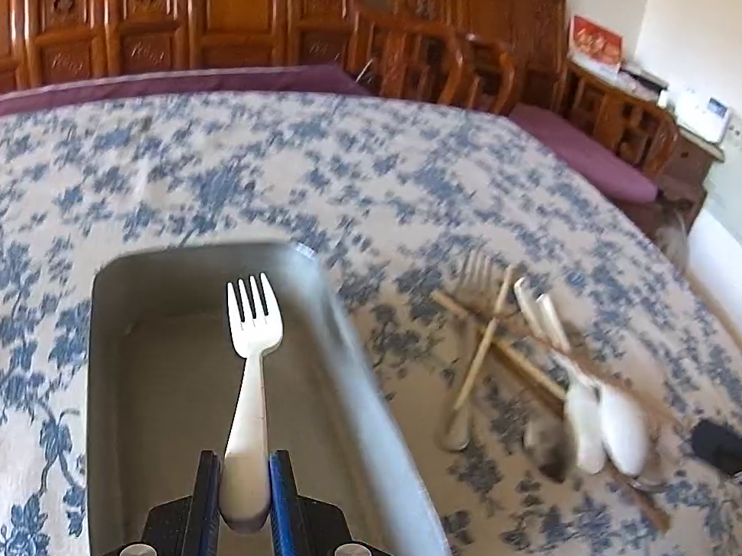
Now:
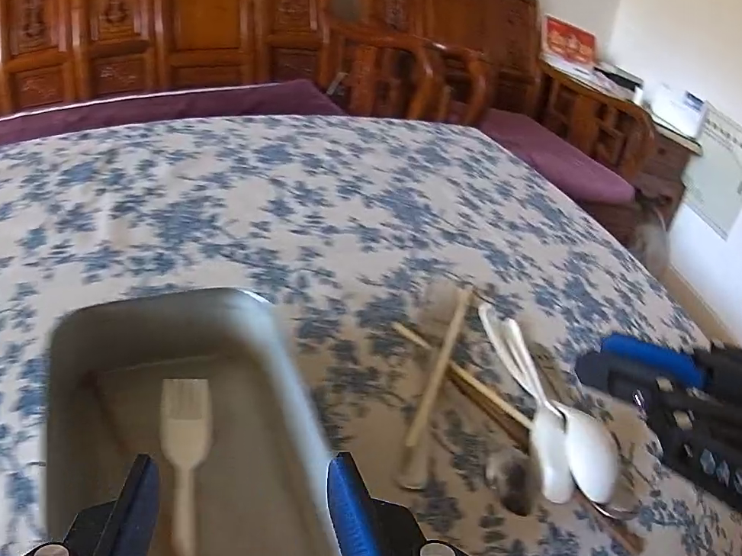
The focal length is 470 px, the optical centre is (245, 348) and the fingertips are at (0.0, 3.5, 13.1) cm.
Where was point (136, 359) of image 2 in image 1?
[179, 311]
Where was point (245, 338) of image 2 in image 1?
[291, 294]
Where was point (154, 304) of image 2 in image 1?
[199, 255]
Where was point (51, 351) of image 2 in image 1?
[91, 298]
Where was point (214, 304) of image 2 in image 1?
[260, 258]
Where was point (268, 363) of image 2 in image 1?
[314, 320]
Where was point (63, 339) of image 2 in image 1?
[104, 286]
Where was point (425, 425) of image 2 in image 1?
[468, 388]
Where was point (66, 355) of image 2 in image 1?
[107, 302]
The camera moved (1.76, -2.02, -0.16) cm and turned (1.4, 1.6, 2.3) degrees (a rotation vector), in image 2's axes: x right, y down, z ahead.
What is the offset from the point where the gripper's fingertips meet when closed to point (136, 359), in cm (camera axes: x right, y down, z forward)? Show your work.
Same point in image 1: (179, 311)
Lens distortion: small
Corrected for the turn = (179, 311) rotated by (-1.4, -1.6, -2.3) degrees = (164, 325)
Disparity in y = 325 − 359 = -34 px
Pixels from centre = 325 − 348 = -23 px
Depth = (focal length × move down − pixels from centre × move ahead) / disparity = (470 × (-2.02) − (-23) × (-0.16)) / (-34) = (-949.4 − 3.68) / (-34) = -953.08 / (-34) = 28.0 cm
Right of the camera ≈ -6.7 cm
Down from the camera ≈ 0.6 cm
From the fingertips = (right, down, depth) − fingertips = (-6.7, 0.6, 28.0) − (0.0, 3.5, 13.1) = (-6.7, -2.9, 14.9) cm
Between the fingers? no
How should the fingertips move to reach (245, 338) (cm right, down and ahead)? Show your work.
Same point in image 1: (291, 294)
Lens distortion: small
Corrected for the turn = (291, 294) rotated by (-1.4, -1.6, -2.3) degrees = (276, 304)
Disparity in y = 304 − 338 = -34 px
Pixels from centre = 304 − 348 = -44 px
Depth = (focal length × move down − pixels from centre × move ahead) / disparity = (470 × (-2.02) − (-44) × (-0.16)) / (-34) = (-949.4 − 7.04) / (-34) = -956.44 / (-34) = 28.1 cm
Right of the camera = (x − centre x) × depth / focal length = (245 − 245) × 28.1 / 470 = 0.0 cm
Down from the camera = (y − centre y) × depth / focal length = (338 − 348) × 28.1 / 470 = -0.6 cm
From the fingertips = (right, down, depth) − fingertips = (0.0, -0.6, 28.1) − (0.0, 3.5, 13.1) = (0.0, -4.1, 15.0) cm
Between the fingers? no
